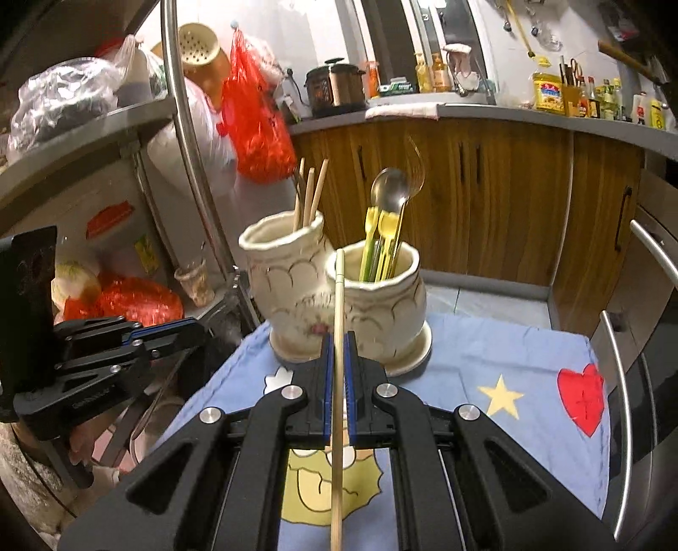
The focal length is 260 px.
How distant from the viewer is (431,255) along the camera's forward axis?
1072 millimetres

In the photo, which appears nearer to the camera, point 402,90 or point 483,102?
point 483,102

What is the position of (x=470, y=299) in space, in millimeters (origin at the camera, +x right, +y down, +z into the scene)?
(586, 89, 1032)

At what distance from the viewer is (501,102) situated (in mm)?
831

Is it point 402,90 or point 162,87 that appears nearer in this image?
point 162,87

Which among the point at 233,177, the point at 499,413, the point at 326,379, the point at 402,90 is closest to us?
the point at 326,379

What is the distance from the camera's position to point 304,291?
22.5 centimetres

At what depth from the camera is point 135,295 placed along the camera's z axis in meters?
0.42

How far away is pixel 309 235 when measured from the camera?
215 mm

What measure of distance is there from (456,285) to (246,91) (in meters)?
1.14

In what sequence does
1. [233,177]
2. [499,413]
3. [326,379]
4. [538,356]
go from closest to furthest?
[326,379], [499,413], [538,356], [233,177]

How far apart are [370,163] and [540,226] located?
72.1 centimetres

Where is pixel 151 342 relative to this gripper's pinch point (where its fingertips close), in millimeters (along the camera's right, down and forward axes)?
(-116, 3, 0)

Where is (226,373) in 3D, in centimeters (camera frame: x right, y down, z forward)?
(-13.1, 11.5, 28.1)

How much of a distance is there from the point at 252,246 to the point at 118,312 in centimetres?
38.7

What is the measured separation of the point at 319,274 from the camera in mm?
227

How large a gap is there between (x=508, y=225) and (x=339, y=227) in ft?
2.48

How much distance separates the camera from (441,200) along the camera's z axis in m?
0.91

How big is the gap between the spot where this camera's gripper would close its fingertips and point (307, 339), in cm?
13.4

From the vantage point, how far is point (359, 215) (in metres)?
1.13

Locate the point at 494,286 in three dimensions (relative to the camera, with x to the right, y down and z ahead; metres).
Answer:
(0.691, 0.034, 0.990)

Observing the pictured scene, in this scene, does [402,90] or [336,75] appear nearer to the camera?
[336,75]

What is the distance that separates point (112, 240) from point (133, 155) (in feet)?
0.94

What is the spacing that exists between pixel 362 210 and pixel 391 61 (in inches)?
41.10

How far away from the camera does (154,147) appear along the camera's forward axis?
44.7 cm

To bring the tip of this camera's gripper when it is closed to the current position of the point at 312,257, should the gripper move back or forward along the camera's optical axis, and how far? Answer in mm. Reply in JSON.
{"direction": "forward", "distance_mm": 95}

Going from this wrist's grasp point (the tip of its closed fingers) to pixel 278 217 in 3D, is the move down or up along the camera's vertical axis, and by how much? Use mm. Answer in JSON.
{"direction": "up", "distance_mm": 102}
